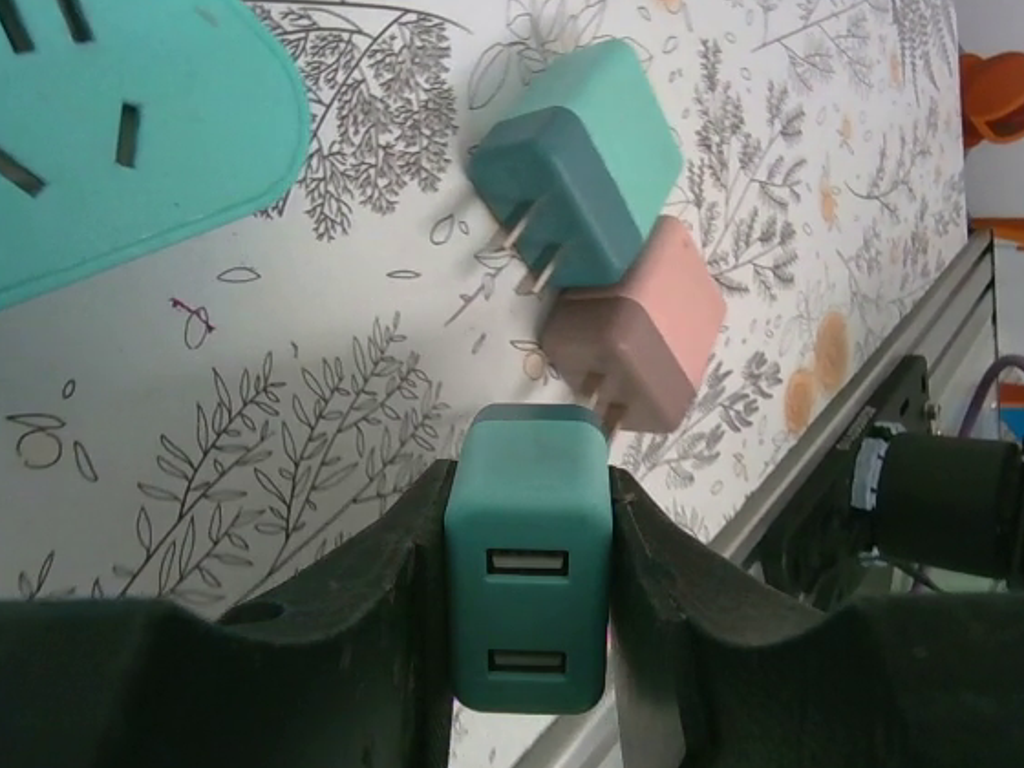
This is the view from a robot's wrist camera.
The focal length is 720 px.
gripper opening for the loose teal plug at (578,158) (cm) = 5
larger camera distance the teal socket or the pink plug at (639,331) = pink plug
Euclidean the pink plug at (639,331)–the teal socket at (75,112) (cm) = 12
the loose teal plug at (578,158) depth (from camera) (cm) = 15
